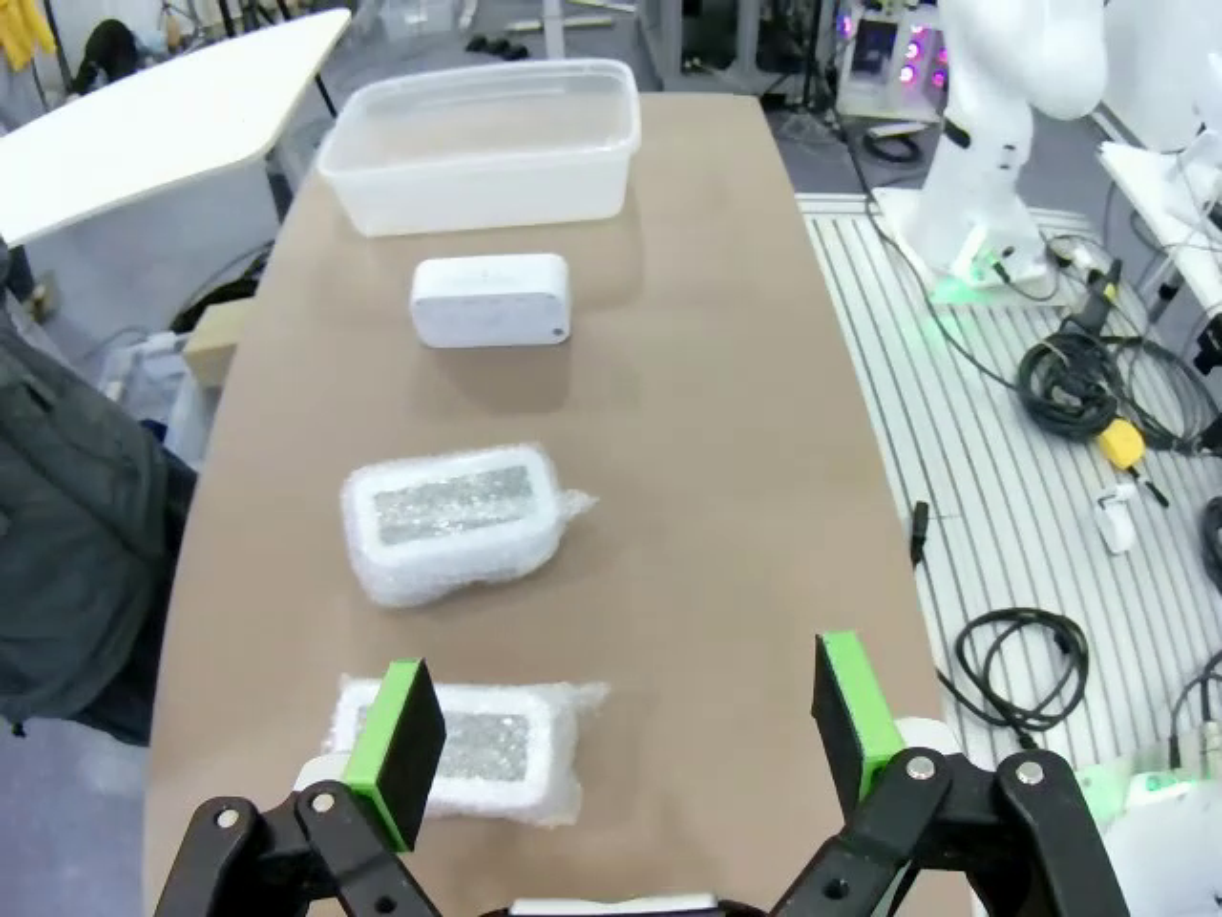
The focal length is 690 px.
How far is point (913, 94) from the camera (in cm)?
237.6
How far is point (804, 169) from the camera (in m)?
2.182
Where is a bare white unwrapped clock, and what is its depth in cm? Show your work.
Position in the image: (491, 302)
Endpoints: (411, 300), (569, 300)
Apparent span = 569 - 411 = 158 px
Real span: about 13.4 cm
Distance from the camera = focal length * real span / apparent span = 690 * 13.4 / 158 = 58.5 cm
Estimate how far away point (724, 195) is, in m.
0.727
